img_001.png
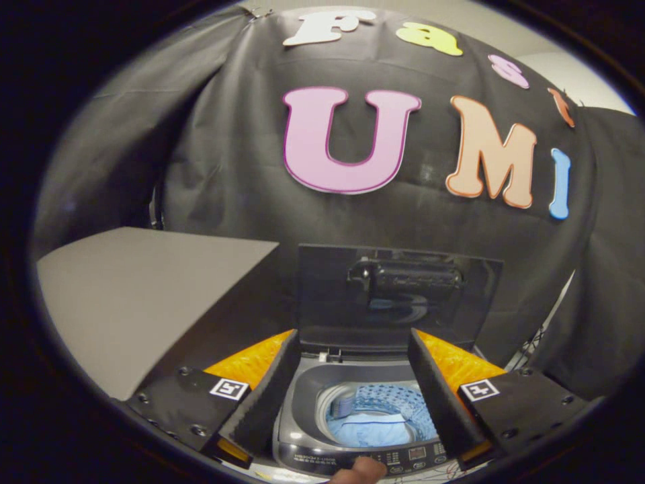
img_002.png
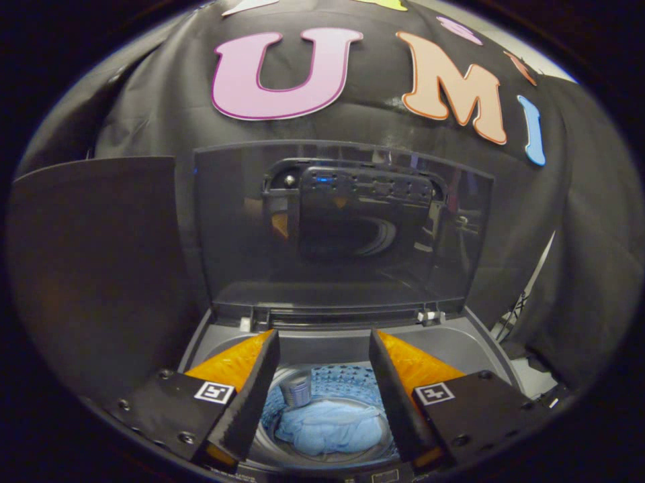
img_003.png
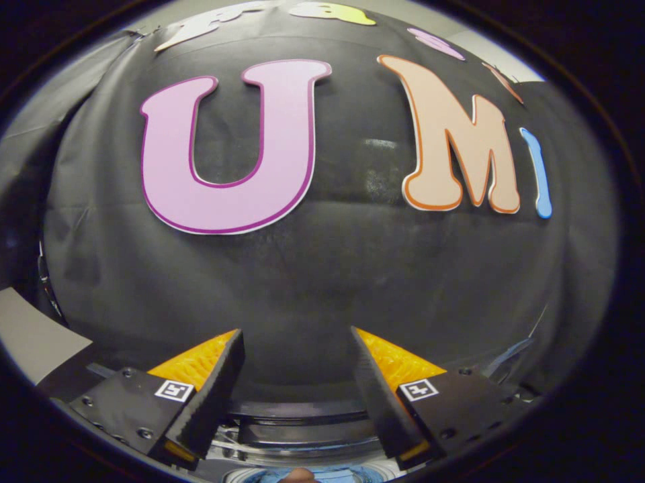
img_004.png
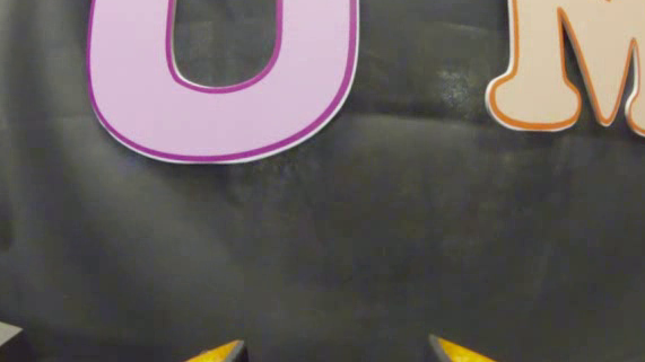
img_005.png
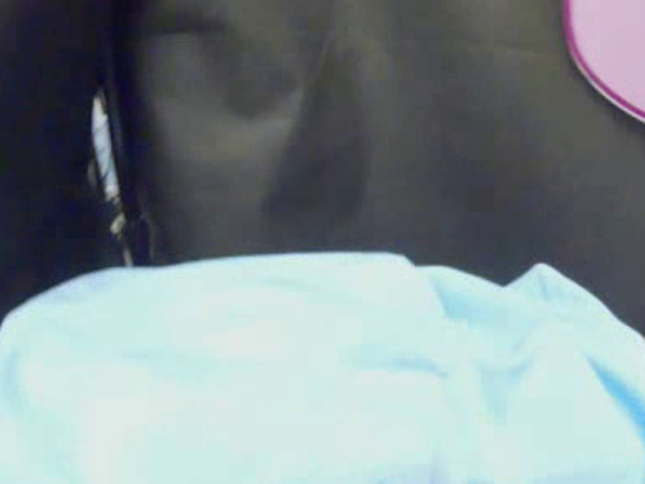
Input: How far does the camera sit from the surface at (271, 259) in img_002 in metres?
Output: 0.237 m
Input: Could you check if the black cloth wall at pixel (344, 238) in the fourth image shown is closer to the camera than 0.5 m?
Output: yes
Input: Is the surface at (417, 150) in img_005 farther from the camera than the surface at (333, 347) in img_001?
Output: yes
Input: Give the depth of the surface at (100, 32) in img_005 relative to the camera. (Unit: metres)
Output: 0.354 m
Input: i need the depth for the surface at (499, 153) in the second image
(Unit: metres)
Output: 0.367 m
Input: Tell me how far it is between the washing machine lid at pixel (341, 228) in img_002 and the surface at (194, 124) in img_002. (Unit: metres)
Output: 0.400 m
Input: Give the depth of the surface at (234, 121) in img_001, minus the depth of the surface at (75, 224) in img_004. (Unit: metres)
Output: 0.160 m
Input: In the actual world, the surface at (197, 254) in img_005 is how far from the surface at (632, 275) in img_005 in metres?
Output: 0.389 m
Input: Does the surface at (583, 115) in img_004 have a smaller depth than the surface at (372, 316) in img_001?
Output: yes
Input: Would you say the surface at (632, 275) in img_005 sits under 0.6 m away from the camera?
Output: yes
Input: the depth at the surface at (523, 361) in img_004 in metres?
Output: 0.295 m
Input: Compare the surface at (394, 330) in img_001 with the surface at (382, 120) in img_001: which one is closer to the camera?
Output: the surface at (394, 330) in img_001
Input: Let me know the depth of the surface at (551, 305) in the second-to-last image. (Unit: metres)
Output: 0.282 m
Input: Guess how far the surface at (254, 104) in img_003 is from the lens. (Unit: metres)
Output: 0.221 m
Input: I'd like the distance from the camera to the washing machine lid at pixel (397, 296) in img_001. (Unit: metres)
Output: 0.313 m
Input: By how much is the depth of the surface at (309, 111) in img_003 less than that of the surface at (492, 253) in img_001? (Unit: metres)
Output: 0.243 m
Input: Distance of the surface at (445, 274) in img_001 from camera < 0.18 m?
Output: no
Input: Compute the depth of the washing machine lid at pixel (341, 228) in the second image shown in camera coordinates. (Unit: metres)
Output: 0.223 m
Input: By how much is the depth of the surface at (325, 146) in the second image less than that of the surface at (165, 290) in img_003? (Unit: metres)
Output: 0.060 m
